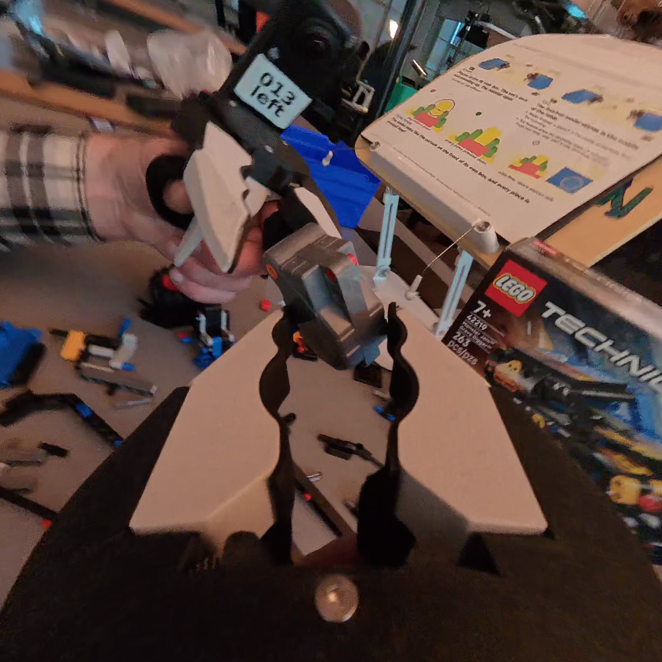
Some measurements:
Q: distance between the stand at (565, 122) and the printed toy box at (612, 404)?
298 millimetres

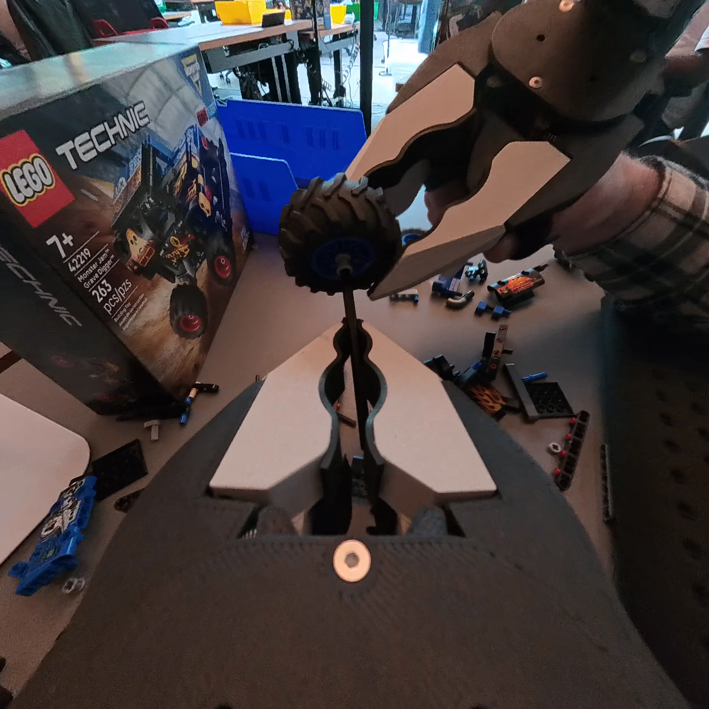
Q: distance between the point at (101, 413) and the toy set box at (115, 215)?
161 millimetres

